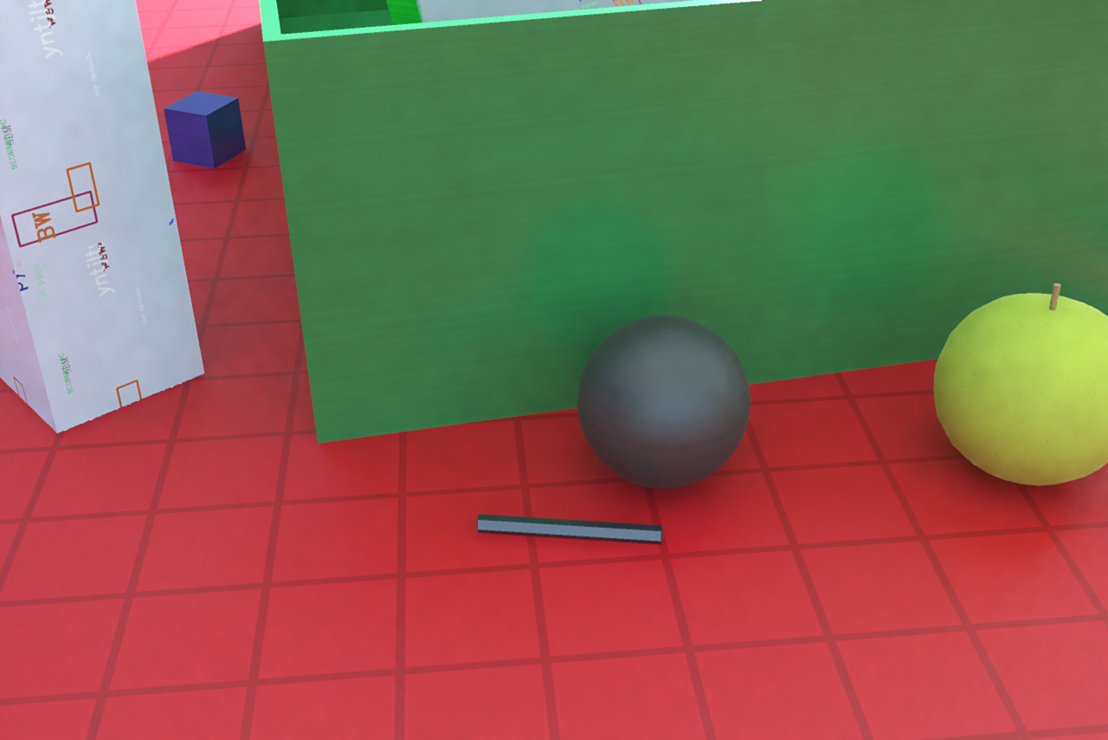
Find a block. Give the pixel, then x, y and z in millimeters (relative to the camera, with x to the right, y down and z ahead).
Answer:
[205,129], at (-207, -143, 782)

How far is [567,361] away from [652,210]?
74 mm

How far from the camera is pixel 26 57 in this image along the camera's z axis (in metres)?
0.48

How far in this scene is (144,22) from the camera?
3.432ft

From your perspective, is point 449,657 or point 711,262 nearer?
point 449,657

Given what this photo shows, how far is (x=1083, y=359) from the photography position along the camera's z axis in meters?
0.47

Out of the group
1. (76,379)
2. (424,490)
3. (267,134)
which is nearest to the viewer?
(424,490)

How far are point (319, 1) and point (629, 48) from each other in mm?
617

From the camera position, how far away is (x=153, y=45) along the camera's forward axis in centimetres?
99.7

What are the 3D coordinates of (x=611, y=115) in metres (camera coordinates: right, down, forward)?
(0.022, -0.096, 0.500)

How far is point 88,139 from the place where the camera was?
20.23 inches

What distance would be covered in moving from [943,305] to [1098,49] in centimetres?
12.2

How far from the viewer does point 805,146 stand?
0.53 m

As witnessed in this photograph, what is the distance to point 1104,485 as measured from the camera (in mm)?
514

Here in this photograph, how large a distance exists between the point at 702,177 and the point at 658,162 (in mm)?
20

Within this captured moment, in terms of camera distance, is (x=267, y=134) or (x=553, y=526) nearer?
(x=553, y=526)

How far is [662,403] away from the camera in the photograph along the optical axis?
475 millimetres

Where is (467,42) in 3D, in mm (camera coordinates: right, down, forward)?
(-31, -117, 473)
